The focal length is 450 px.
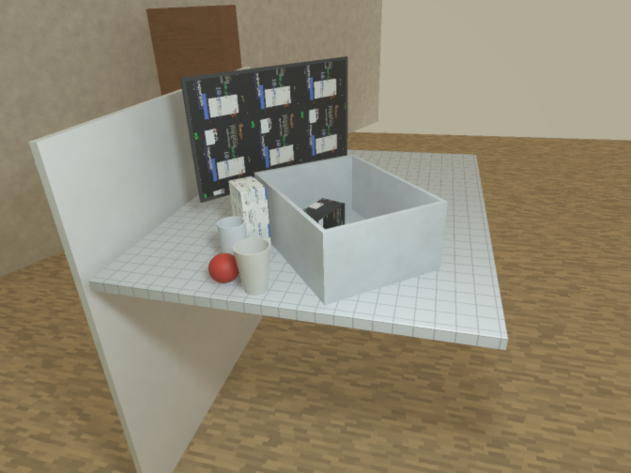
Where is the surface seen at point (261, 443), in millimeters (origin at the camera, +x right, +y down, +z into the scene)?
(-197, 755, 1639)

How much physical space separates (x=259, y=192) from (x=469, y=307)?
538 millimetres

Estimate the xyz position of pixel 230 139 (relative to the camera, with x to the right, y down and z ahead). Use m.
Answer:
(-0.236, -0.270, 1.245)

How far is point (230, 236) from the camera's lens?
105.4 centimetres

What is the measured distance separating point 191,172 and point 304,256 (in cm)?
68.7

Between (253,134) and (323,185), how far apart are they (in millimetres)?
248

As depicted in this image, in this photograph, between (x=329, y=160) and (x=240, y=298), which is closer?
(x=240, y=298)

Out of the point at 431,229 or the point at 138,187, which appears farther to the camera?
the point at 138,187

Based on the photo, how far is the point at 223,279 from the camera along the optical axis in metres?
0.994

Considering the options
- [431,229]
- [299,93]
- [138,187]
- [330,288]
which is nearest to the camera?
[330,288]

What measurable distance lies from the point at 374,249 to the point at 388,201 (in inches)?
10.55

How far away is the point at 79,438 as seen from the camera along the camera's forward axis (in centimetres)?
167.3

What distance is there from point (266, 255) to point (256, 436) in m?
1.016

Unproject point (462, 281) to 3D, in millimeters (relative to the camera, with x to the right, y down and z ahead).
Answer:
(325, 99, 1006)

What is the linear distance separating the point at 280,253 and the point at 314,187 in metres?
0.241

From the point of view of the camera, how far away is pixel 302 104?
135.1cm

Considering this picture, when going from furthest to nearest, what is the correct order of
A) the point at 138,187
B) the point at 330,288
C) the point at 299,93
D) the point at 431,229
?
the point at 299,93, the point at 138,187, the point at 431,229, the point at 330,288

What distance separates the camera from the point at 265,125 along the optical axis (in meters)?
1.297

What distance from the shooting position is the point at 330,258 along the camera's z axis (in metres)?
0.896

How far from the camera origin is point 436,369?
76.70 inches

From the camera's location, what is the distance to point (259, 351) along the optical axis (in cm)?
207.5

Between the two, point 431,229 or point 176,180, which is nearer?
point 431,229

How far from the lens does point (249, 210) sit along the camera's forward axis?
1.091m
